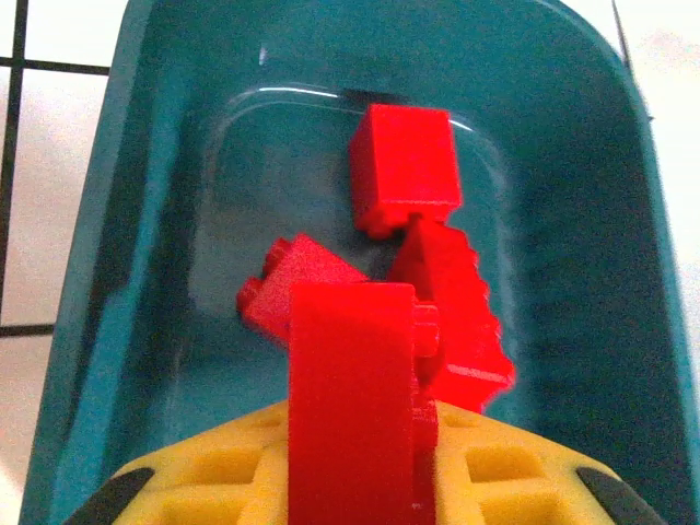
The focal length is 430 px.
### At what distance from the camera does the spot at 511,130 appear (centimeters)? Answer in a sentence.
In this image, the depth of the spot at 511,130 is roughly 18.7 cm.

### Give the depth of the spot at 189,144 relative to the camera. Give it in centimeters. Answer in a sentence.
In this image, the depth of the spot at 189,144 is roughly 15.3 cm.

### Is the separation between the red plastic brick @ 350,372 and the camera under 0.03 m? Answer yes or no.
No.

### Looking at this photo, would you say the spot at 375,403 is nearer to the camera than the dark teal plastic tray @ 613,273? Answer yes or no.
Yes.

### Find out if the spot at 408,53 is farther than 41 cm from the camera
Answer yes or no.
No.

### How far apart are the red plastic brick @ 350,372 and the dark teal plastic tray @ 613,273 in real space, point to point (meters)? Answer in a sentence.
Measured in 3D, the distance from the red plastic brick @ 350,372 to the dark teal plastic tray @ 613,273 is 0.125 m.

